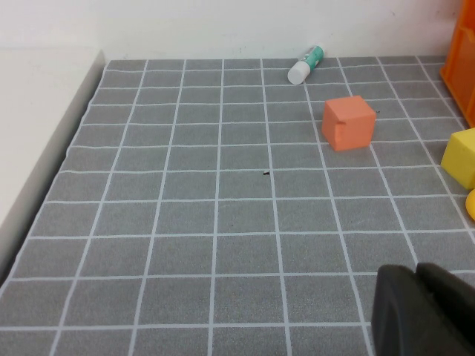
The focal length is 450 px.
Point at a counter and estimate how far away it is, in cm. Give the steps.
Location: (186, 223)
Endpoints: (42, 206), (463, 205)
Size in pixels = √((463 - 42)² + (206 - 205)²) = 421 px
Actual size ≈ 35.2 cm
Depth = focal length × actual size / size in pixels = 450 × 35.2 / 421 = 37.6 cm
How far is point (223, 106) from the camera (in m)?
0.499
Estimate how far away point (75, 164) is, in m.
0.426
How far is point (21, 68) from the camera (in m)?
0.547
